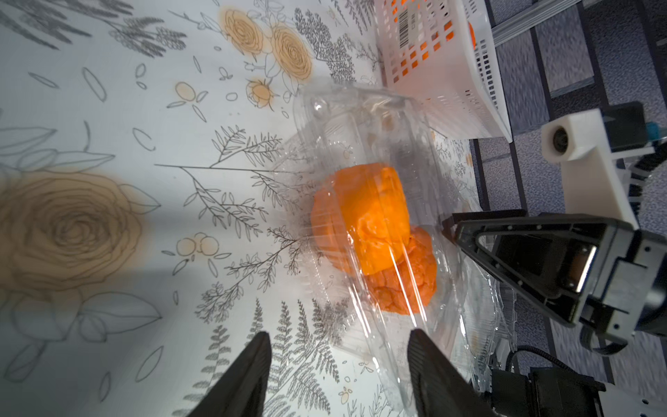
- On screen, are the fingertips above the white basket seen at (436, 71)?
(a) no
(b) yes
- (a) no
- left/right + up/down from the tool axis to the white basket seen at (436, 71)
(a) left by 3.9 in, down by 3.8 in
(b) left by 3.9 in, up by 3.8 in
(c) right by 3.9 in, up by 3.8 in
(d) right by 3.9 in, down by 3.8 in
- (c) right by 3.9 in, up by 3.8 in
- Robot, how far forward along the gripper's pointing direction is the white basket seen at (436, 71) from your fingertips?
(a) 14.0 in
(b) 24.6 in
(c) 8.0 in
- (c) 8.0 in
